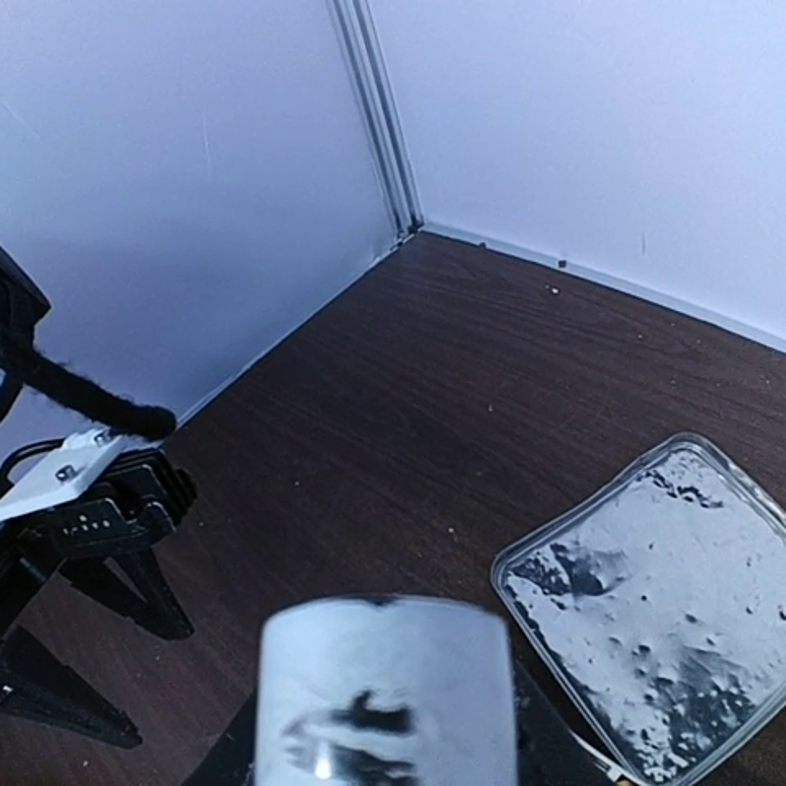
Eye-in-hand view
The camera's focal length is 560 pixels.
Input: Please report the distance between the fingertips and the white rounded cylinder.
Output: roughly 1.1 inches
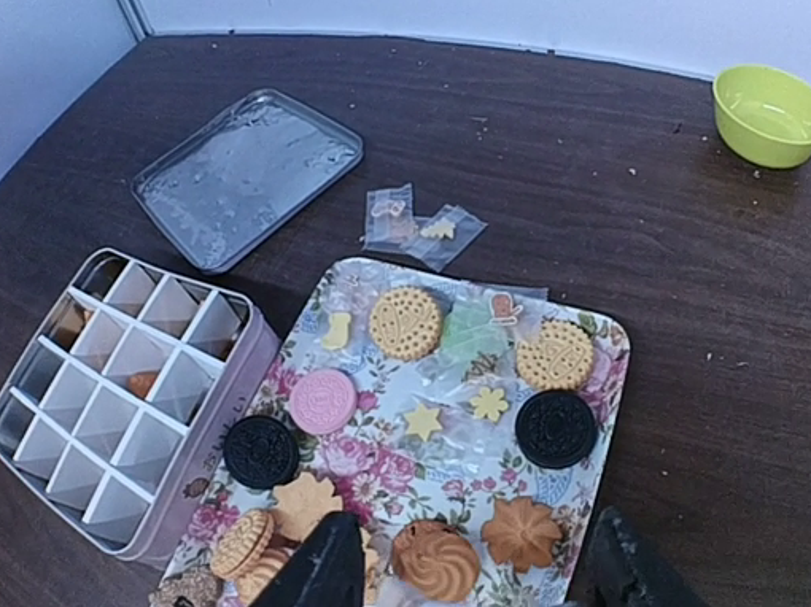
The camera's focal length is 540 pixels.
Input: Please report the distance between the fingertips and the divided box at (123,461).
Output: roughly 10.8 inches
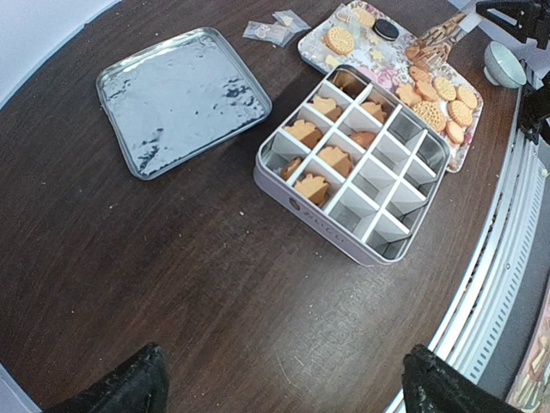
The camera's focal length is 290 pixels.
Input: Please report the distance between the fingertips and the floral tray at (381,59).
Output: roughly 17.7 inches
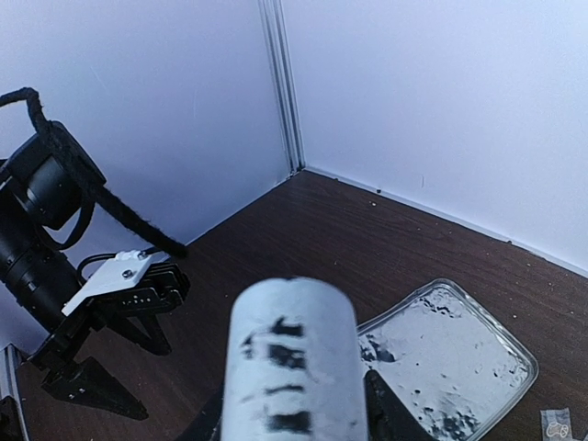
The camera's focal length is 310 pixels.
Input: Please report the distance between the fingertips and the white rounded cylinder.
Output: roughly 1.4 inches
